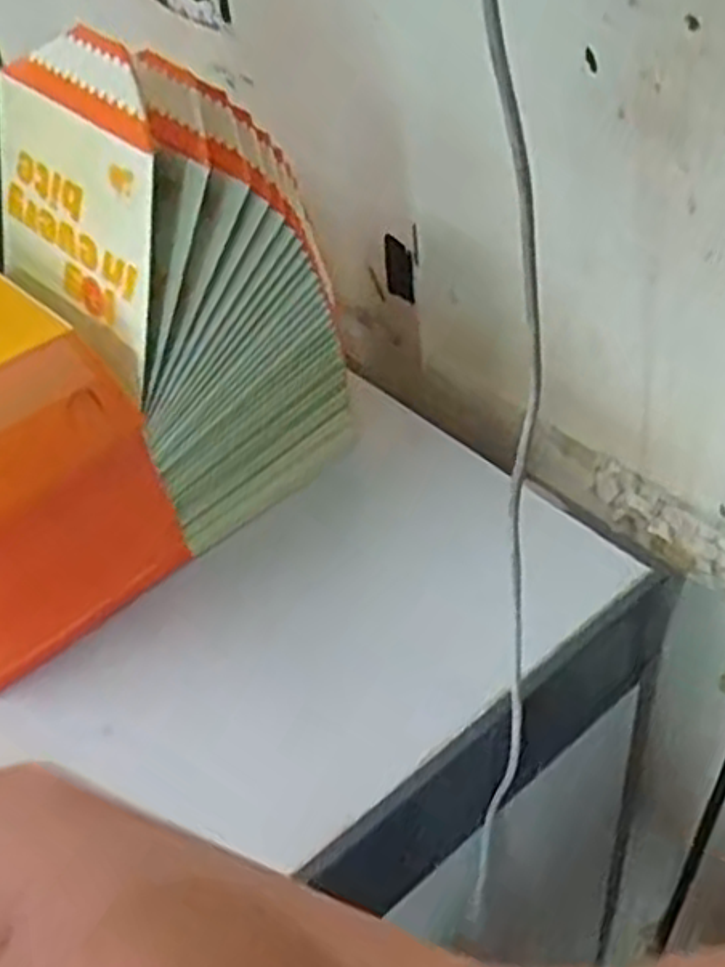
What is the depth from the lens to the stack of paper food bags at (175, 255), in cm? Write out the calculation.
Opposite edges: (34, 51), (313, 477)
Actual size across the line of sight ≈ 22.6 cm
Apparent size = √((313 - 34)² + (477 - 51)²) = 509 px
Focal length ≈ 990 px
Depth = focal length × actual size / apparent size = 990 × 22.6 / 509 = 44.0 cm
